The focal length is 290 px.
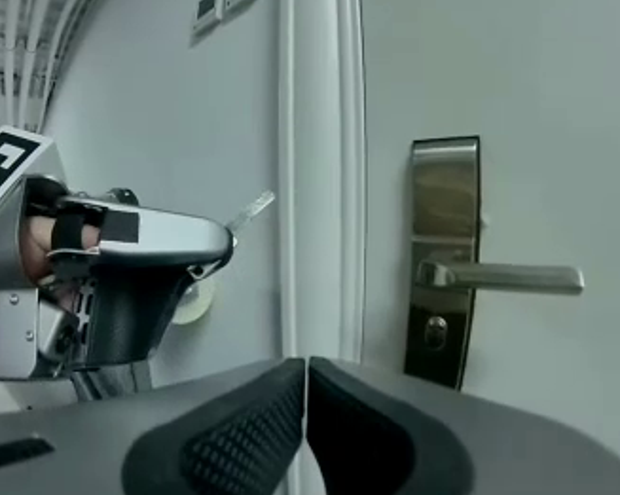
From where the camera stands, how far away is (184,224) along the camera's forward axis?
0.548 ft

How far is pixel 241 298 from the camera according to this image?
49.2cm

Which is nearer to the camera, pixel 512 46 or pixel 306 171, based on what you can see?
pixel 512 46

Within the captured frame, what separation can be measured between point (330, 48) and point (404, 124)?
142 mm

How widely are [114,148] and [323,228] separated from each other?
0.900m

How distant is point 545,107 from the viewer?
0.682ft

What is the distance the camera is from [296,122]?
34.8cm

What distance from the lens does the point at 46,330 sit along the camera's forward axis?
0.397ft

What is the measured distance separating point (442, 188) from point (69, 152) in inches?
82.52

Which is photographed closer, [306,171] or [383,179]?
[383,179]

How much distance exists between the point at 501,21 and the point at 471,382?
389 mm

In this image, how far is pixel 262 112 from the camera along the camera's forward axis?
0.409 m

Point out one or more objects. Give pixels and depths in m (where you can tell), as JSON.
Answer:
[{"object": "keyhole", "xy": [433, 334], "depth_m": 0.298}, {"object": "lock plate", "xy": [446, 255]}, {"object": "lever handle", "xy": [509, 281], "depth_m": 0.201}]

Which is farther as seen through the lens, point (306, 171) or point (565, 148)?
point (306, 171)

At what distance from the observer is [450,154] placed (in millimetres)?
266

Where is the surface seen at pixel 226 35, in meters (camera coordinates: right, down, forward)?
(-0.157, -0.396, 0.442)

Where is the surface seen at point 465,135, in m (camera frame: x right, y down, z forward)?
(0.160, -0.112, 0.259)

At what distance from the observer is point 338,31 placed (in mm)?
309
